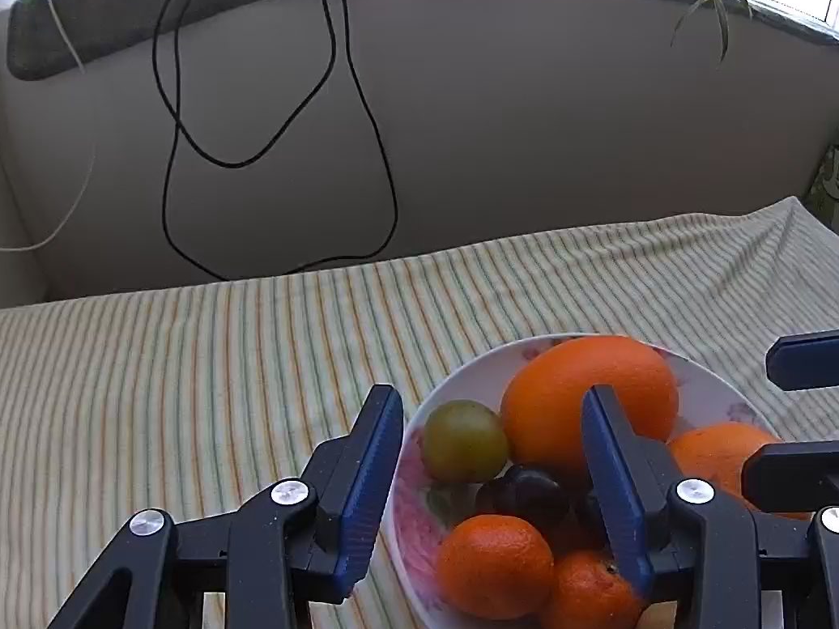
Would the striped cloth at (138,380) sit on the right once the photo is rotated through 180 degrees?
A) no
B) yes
B

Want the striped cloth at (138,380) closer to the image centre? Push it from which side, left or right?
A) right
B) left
B

